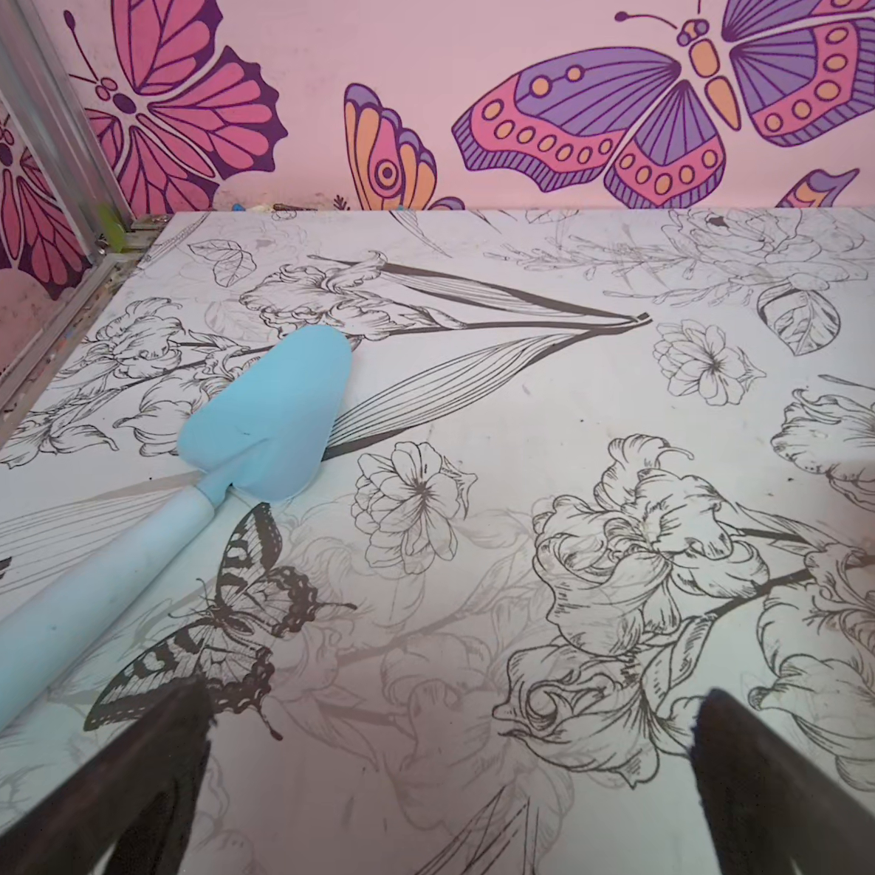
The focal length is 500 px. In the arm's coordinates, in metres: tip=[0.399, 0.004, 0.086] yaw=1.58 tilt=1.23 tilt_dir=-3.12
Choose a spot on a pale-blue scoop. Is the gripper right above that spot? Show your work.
Pale-blue scoop: at (196, 489)
Going straight down, the gripper lands at: (457, 800)
Gap right in the image ≈ -0.108 m
Gap up in the image ≈ 0.098 m
Image right, in the arm's axes = (cos(yaw), sin(yaw)) = (cos(1.58), sin(1.58)) = (-0.009, 1.000)
Image up, in the arm's axes = (-sin(yaw), cos(yaw)) = (-1.000, -0.009)
Move = gap right × image right + gap up × image up = -0.108 × (-0.009, 1.000) + 0.098 × (-1.000, -0.009) = (-0.097, -0.109) m
Target = tip + move = (0.399, 0.004) + (-0.097, -0.109) = (0.302, -0.105) m
Distance to move = √((-0.097)² + (-0.109)²) = 0.146 m
Lined up (within 0.02 m)? 0.146 ≥ 0.02, so no
